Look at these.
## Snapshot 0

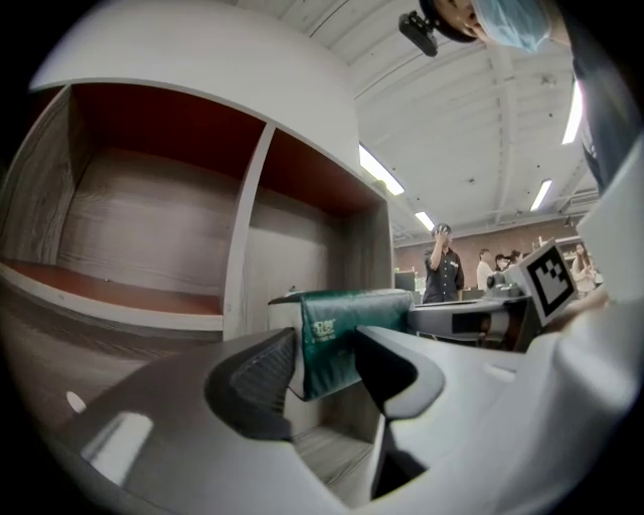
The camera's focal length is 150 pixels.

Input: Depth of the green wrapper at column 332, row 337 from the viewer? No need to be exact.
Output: 96 mm.
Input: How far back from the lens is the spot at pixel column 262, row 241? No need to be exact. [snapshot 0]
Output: 254 mm.
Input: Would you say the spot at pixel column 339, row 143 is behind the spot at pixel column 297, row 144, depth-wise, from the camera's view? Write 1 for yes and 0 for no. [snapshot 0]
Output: 1
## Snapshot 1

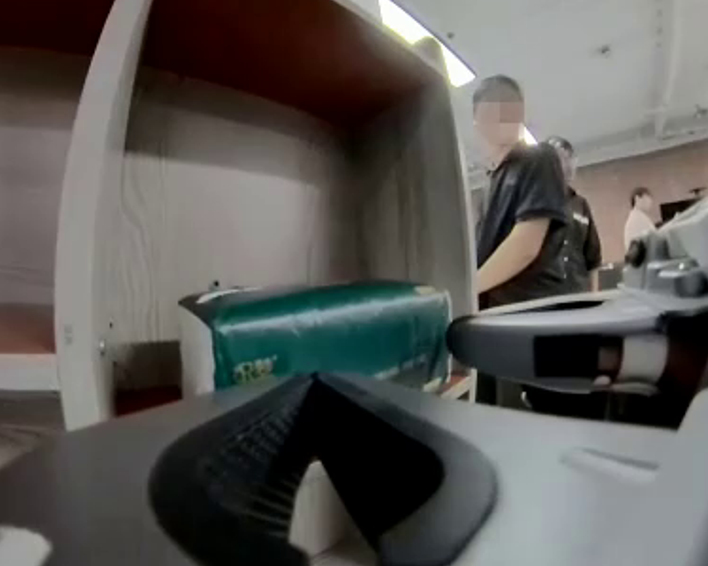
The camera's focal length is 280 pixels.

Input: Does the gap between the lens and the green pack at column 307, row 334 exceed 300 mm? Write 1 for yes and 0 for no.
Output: 0
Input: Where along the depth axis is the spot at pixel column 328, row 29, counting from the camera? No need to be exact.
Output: 157 mm.
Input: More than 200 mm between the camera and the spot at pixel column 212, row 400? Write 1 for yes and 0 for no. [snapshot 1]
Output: 0
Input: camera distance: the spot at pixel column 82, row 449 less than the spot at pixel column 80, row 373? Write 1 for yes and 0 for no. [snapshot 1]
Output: 1
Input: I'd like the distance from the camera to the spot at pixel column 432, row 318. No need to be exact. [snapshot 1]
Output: 175 mm.
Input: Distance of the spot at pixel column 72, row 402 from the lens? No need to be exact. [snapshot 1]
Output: 61 mm.
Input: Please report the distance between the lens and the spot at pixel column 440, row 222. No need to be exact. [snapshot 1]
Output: 249 mm.
